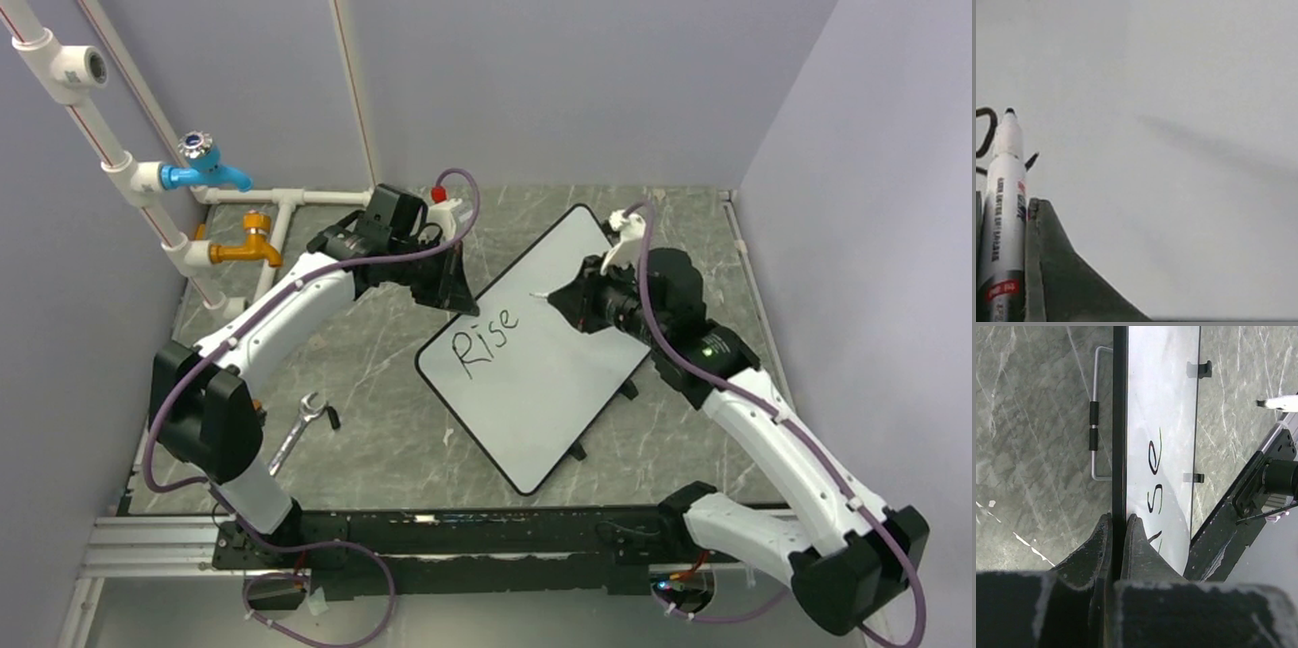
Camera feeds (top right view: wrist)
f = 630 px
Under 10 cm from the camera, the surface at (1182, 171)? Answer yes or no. no
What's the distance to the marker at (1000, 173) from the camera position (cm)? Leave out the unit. 14.7
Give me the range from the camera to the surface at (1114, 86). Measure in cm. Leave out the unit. 25.3
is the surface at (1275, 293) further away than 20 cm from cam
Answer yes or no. yes
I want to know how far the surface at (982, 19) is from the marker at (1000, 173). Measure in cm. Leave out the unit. 10.7
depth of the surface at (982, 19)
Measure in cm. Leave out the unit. 23.3
